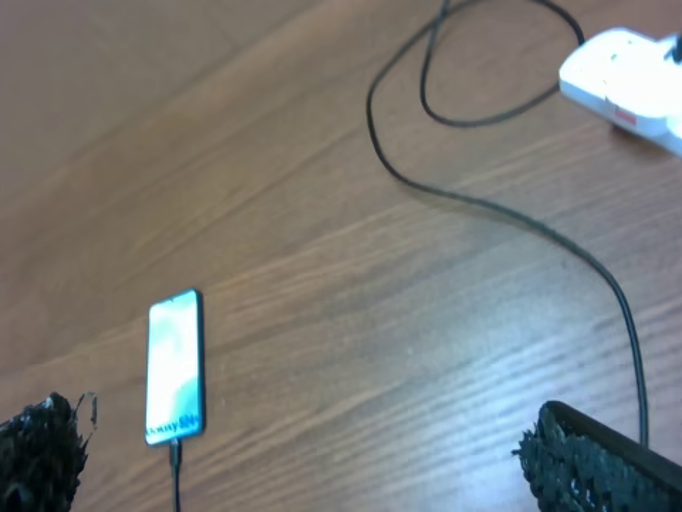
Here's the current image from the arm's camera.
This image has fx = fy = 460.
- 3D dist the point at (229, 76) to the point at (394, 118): 11.8in
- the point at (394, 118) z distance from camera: 19.8in
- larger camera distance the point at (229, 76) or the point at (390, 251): The point at (229, 76)
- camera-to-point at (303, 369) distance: 17.1in
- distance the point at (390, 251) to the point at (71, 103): 23.2in
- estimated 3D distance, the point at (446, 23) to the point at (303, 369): 16.2in
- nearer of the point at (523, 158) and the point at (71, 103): The point at (523, 158)
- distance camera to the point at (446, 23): 20.7in
